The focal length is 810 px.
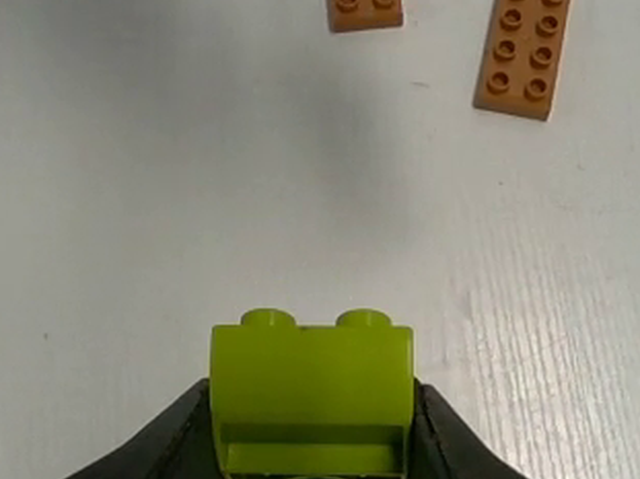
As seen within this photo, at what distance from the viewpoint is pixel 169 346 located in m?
0.329

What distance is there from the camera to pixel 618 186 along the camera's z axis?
34.0 centimetres

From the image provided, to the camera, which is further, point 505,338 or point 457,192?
point 457,192

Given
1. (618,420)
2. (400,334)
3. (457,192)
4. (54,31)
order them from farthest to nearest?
1. (54,31)
2. (457,192)
3. (618,420)
4. (400,334)

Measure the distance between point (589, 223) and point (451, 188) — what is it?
2.34 inches

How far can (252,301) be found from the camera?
33.3 cm

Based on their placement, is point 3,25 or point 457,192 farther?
point 3,25

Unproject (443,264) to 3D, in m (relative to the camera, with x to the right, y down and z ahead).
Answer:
(0.051, 0.010, 0.333)

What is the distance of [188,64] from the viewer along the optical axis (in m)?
0.376

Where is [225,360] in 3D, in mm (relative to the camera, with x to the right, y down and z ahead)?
(-15, 19, 125)

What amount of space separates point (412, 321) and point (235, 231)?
8.4 centimetres

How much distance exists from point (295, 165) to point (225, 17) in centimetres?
8.3

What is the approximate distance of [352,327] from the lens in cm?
12.5

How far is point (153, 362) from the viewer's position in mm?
327

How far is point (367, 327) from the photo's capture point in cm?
12.5

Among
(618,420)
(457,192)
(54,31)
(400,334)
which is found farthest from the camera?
(54,31)

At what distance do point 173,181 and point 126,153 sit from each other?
0.086 feet

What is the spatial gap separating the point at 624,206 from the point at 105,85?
0.769 ft

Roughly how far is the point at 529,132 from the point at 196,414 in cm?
26.3

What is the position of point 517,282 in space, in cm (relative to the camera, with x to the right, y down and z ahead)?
(8.1, 1.8, 32.8)

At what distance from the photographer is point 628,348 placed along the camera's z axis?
1.033 feet

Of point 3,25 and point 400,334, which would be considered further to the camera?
point 3,25

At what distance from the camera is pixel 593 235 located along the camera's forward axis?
333 mm
